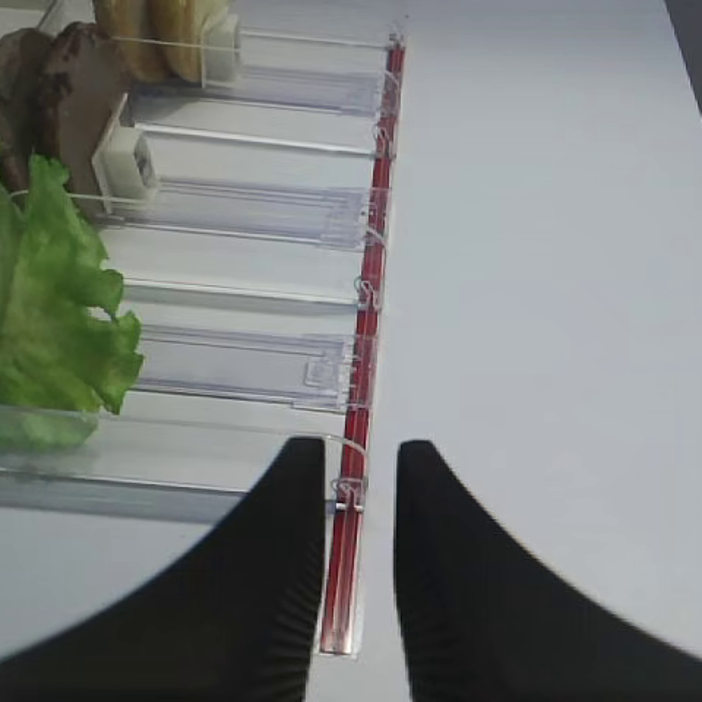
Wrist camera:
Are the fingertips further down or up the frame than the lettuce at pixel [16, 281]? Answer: The fingertips are further down in the frame.
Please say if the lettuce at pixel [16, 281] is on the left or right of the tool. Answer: Confirmed: left.
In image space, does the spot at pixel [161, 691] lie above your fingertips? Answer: No.
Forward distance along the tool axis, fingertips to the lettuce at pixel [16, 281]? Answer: 16.3 centimeters.
